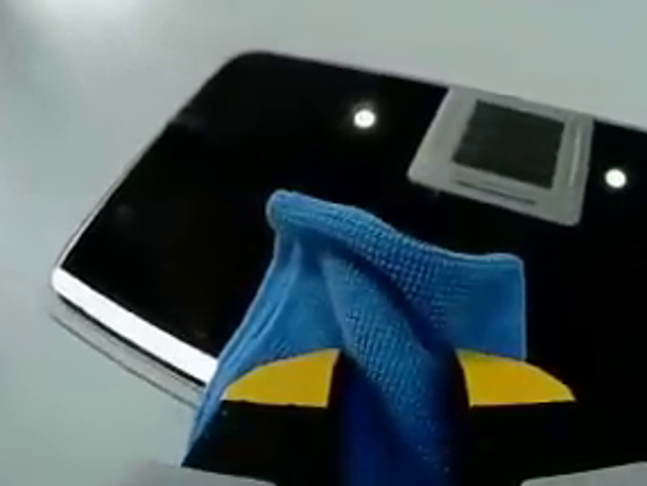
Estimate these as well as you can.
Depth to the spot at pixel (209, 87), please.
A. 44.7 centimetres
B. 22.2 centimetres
B

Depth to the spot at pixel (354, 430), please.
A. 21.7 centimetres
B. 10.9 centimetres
B

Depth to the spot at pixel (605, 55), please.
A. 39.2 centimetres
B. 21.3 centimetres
B

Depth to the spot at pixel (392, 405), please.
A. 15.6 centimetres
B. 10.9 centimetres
B

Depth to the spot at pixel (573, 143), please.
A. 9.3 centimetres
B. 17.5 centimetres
B

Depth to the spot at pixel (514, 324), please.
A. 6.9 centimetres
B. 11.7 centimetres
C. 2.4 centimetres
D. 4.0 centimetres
B

